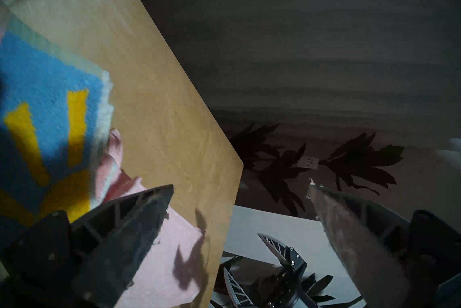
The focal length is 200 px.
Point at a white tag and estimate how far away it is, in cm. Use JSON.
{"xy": [306, 162], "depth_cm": 121.5}
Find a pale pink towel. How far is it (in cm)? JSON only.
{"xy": [166, 280], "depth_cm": 33.5}
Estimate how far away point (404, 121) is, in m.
1.072
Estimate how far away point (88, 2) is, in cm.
16.7
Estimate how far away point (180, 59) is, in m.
1.039
